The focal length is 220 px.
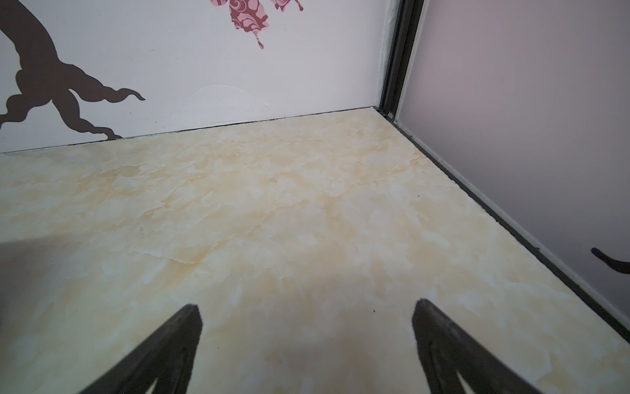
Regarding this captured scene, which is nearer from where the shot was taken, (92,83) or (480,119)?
(480,119)

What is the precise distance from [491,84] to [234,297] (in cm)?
40.7

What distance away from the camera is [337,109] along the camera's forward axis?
0.517 meters

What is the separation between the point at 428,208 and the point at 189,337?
272 mm

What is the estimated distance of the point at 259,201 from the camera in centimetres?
28.4

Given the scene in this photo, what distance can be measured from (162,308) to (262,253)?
9.3 centimetres

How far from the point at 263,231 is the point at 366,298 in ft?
0.408

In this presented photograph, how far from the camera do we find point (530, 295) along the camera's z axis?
0.195 metres

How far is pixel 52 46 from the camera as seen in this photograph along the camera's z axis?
13.48 inches

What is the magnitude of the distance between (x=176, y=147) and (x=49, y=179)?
0.171 metres

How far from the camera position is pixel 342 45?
0.450 m

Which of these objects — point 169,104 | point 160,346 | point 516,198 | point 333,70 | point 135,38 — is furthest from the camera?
point 333,70

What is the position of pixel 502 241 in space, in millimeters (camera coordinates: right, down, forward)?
(208, 49, 237)

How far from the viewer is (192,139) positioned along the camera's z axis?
15.84 inches

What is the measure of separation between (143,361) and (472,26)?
1.541 feet

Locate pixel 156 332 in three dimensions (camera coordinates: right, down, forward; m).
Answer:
(-0.053, 0.045, 0.076)

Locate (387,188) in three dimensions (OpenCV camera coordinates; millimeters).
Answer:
(108, -5, 301)

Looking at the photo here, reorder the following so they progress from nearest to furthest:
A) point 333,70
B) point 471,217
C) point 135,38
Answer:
1. point 471,217
2. point 135,38
3. point 333,70

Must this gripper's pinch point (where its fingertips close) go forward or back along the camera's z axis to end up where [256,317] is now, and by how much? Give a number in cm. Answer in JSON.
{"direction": "forward", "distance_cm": 8.8}

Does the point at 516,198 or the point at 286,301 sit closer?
the point at 286,301

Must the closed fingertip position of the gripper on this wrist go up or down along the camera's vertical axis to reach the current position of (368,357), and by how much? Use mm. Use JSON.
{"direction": "down", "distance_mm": 63}

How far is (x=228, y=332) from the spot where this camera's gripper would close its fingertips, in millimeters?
116

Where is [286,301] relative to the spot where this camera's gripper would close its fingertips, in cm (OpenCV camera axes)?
(-2.0, 3.8, 9.7)

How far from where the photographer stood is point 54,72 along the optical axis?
0.359 meters

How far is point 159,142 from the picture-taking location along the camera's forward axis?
1.298 feet

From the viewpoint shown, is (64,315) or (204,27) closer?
(64,315)

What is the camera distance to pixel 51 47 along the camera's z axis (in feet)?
1.126
